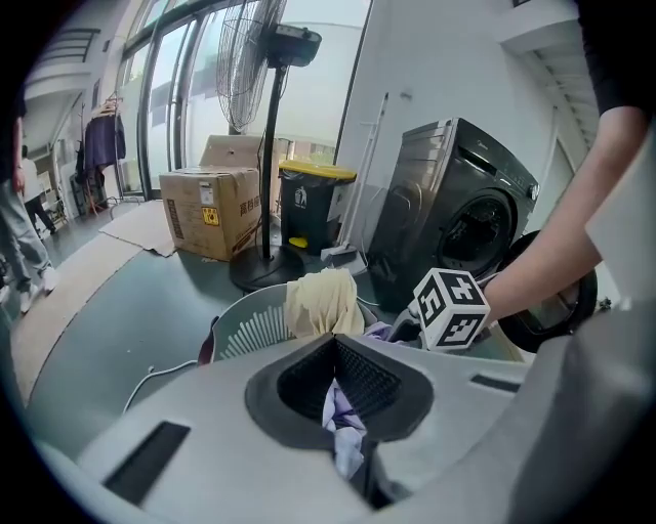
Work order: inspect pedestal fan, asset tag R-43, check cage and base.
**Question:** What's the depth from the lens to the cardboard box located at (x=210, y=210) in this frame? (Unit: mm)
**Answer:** 613

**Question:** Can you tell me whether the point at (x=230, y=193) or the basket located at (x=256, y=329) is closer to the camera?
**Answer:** basket located at (x=256, y=329)

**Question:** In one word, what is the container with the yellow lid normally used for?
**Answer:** rubbish

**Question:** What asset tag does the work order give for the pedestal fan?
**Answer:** R-43

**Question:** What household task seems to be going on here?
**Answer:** doing laundry

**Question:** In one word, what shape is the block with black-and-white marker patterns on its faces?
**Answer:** cube

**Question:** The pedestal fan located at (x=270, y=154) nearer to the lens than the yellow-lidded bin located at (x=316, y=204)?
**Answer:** yes

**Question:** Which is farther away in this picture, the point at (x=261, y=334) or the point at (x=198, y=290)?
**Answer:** point at (x=198, y=290)

